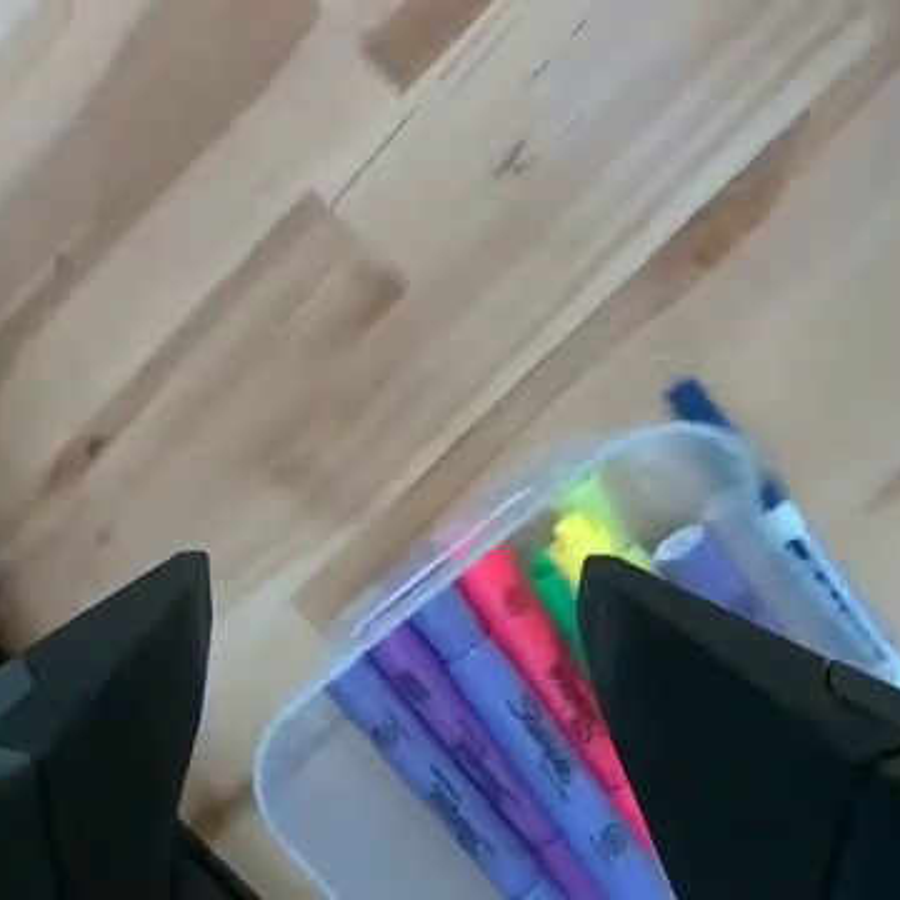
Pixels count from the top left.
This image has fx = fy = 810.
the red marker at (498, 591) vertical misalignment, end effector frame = Down 2.6 in.
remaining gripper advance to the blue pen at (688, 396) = 5.9 in.
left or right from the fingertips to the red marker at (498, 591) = Right.
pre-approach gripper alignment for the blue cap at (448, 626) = Right 0.9 in, down 3.0 in.
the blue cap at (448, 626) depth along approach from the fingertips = 4.6 in.
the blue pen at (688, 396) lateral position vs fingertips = Right 4.0 in.
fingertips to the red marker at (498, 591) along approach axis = 4.7 in.
